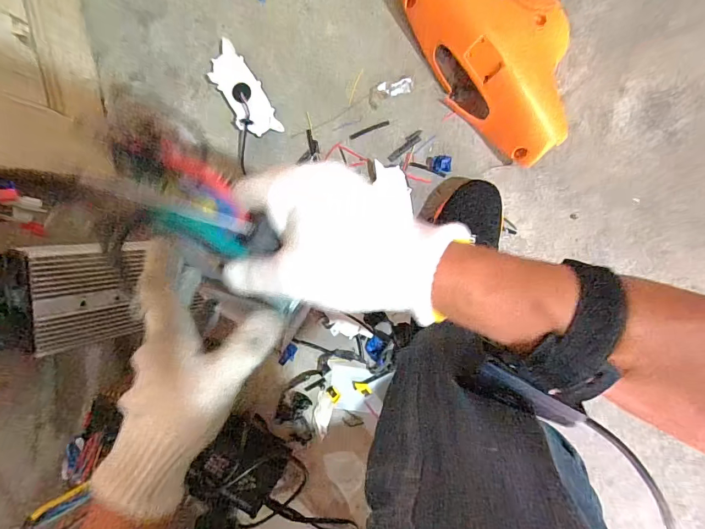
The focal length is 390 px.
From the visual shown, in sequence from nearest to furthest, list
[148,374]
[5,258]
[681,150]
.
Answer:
[148,374]
[5,258]
[681,150]

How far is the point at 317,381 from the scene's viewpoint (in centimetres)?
65.3

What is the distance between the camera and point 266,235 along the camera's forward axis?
0.751 feet

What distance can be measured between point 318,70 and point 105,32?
33.2 centimetres

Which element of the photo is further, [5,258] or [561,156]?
[561,156]

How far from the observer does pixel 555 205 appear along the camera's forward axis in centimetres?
59.1

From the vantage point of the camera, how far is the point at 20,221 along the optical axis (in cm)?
45.9

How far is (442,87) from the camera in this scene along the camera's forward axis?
0.573 metres

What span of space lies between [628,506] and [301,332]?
2.018 ft

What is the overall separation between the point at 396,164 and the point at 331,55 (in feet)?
0.622

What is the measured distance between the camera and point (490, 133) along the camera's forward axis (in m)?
0.550

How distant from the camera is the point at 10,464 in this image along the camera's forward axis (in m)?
0.428

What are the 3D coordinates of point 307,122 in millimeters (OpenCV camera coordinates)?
(-70, -220, 600)

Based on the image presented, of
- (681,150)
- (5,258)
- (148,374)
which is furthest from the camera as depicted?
(681,150)

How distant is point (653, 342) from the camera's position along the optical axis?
16.9 centimetres

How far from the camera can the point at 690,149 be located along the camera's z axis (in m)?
0.555

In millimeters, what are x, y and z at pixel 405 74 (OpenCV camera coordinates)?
(79, -282, 574)

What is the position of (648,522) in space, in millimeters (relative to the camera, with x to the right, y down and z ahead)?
(484, 421, 634)

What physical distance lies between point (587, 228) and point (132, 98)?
72.8 cm

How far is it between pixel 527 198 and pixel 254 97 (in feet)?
1.444

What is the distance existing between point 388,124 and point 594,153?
31.0 centimetres

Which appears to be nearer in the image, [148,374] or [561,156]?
[148,374]
